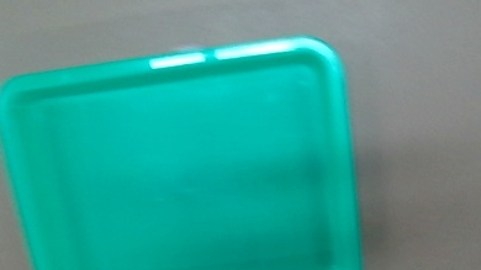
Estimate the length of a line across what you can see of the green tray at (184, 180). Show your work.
Physical span ≈ 33.0 cm
Opposite edges: (19, 209), (352, 165)
Span in the image = sqrt((352 - 19)^2 + (209 - 165)^2) = 336 px
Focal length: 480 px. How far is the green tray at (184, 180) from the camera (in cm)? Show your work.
Depth = focal length * physical span / span in the image = 480 * 33.0 / 336 = 47.1 cm
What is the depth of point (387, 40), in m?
0.450
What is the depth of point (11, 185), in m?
0.501
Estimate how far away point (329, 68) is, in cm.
43.0
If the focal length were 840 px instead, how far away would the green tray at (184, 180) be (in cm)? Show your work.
Depth = focal length * physical span / span in the image = 840 * 33.0 / 336 = 82.5 cm
